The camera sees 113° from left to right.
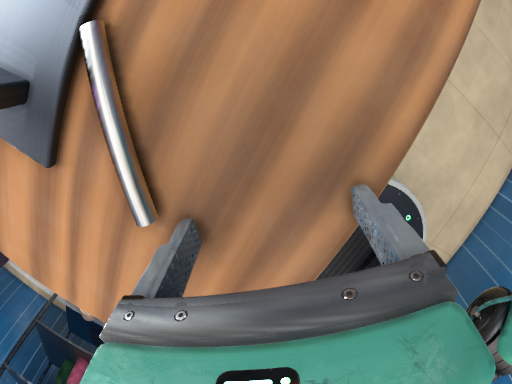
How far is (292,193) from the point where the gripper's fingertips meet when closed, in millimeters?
20

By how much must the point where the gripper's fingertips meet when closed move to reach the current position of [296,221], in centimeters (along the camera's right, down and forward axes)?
(1.5, 0.3, 0.1)

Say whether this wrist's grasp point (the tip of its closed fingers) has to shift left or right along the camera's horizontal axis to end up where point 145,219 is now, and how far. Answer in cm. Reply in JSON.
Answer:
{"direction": "left", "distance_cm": 8.0}

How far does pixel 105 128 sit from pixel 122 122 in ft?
0.04

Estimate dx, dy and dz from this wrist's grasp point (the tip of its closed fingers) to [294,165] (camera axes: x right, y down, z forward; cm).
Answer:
(1.1, -3.1, -1.4)

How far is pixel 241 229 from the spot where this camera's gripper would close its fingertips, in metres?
0.02

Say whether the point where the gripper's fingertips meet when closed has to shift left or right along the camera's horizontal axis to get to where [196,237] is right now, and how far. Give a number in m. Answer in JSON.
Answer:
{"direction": "left", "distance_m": 0.050}

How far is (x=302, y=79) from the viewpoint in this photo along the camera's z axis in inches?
5.10

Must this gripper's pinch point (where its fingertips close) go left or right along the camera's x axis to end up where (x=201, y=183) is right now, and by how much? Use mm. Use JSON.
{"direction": "left", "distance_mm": 44}

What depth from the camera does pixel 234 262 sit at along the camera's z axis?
0.592 ft

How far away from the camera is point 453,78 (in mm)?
787

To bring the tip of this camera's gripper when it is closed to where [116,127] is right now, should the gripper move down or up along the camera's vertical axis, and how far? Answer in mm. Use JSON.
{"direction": "up", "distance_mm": 52}

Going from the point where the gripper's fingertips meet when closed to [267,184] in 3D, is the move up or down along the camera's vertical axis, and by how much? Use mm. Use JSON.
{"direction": "up", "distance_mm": 20}

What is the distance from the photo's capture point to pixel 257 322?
0.06m

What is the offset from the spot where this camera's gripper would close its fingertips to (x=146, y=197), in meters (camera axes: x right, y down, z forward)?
(-0.079, -0.012, -0.013)

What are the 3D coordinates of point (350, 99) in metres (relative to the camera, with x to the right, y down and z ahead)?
(0.053, -0.051, 0.132)

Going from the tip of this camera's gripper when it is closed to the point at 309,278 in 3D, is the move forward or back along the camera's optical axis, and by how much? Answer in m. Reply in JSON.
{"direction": "forward", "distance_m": 0.022}

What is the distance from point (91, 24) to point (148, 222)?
12.6 cm

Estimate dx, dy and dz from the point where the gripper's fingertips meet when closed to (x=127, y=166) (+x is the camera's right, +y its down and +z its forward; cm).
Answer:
(-8.6, -3.0, -2.5)
